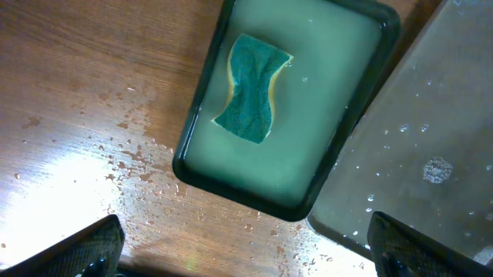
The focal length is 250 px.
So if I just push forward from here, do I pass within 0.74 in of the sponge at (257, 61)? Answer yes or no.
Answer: no
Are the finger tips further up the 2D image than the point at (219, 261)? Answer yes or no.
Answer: Yes.
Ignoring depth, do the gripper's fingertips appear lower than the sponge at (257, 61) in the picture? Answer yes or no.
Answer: Yes.
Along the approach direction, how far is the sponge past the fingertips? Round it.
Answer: About 9 in along the axis.
